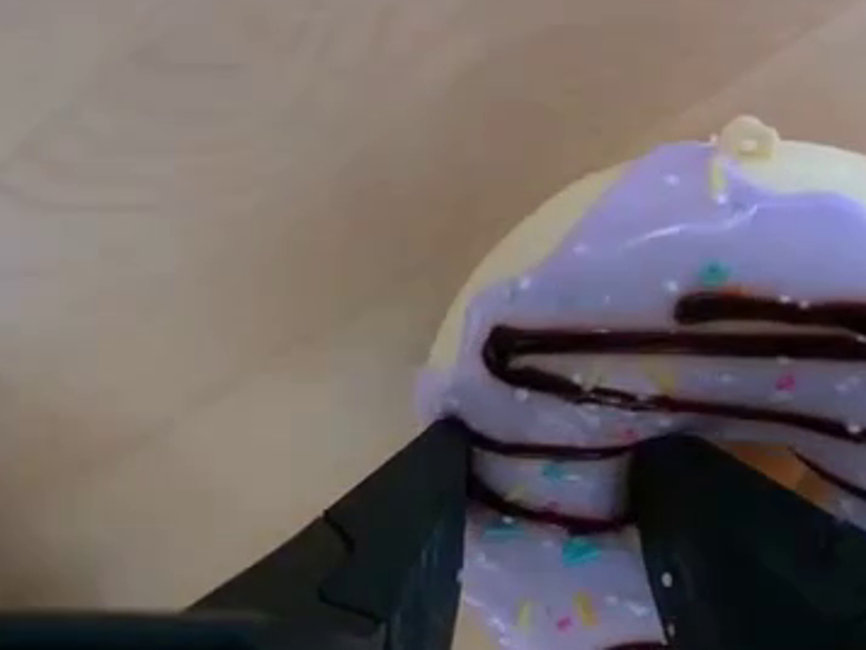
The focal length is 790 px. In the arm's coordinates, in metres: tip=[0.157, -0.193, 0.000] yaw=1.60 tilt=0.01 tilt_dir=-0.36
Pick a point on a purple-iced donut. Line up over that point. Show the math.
Purple-iced donut: at (811, 415)
Spot straight below the gripper: (525, 451)
Error right in the image ≈ 0.030 m
Error up in the image ≈ 0.014 m
Image right, in the arm's axes = (cos(yaw), sin(yaw)) = (cos(1.60), sin(1.60)) = (-0.029, 1.000)
Image up, in the arm's axes = (-sin(yaw), cos(yaw)) = (-1.000, -0.029)
Move = error right × image right + error up × image up = 0.030 × (-0.029, 1.000) + 0.014 × (-1.000, -0.029) = (-0.015, 0.030) m
Target = tip + move = (0.157, -0.193) + (-0.015, 0.030) = (0.142, -0.163) m
Distance to move = √((-0.015)² + 0.030²) = 0.034 m
Lined up before moving (within 0.02 m)? 0.034 ≥ 0.02, so no
